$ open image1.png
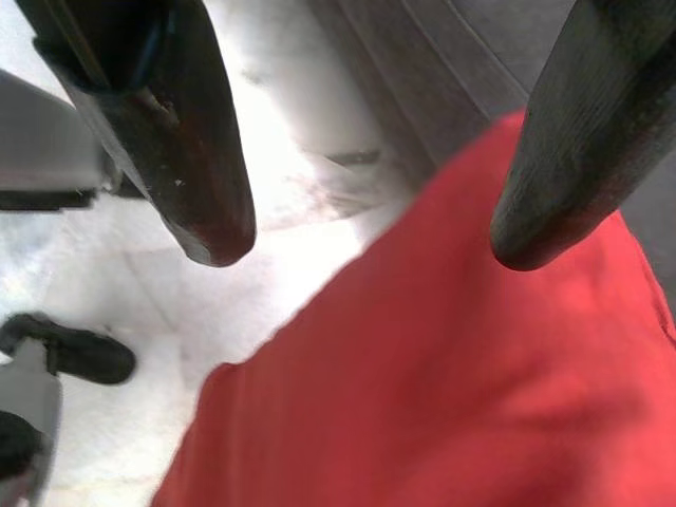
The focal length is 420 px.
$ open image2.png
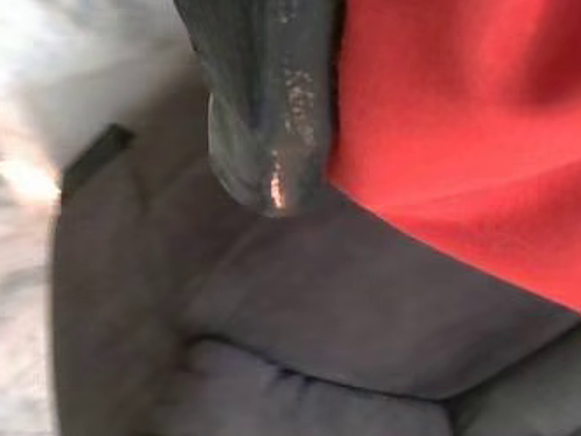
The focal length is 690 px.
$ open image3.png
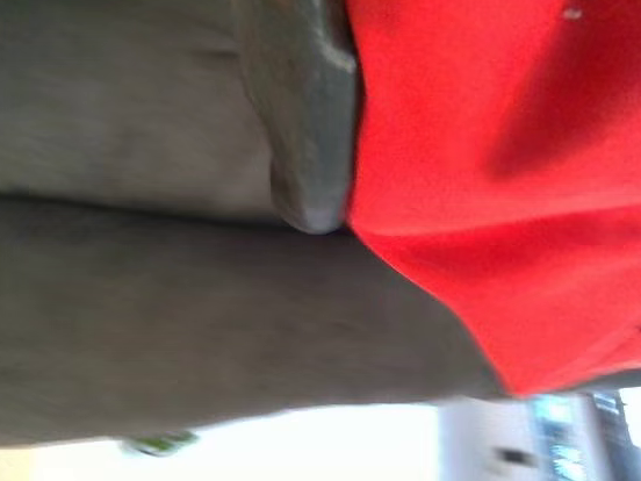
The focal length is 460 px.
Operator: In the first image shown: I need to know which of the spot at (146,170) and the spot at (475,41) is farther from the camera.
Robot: the spot at (475,41)
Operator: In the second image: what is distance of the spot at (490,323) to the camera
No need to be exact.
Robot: 80 centimetres
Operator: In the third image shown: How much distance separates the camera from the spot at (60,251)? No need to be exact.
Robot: 40 centimetres
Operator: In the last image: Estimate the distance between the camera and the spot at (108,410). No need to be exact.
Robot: 41 centimetres
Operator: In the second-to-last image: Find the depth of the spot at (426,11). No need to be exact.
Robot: 6 centimetres
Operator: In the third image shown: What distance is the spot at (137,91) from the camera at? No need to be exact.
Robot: 41 centimetres
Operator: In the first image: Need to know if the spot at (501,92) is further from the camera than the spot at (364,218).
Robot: no
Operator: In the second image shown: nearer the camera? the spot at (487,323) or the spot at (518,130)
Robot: the spot at (518,130)
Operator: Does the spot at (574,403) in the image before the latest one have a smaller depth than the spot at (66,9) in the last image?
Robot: no
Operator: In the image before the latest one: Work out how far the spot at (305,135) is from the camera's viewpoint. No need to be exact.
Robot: 7 centimetres
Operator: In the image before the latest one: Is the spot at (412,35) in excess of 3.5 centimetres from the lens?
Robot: yes
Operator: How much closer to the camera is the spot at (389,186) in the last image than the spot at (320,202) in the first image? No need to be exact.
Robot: 62 centimetres
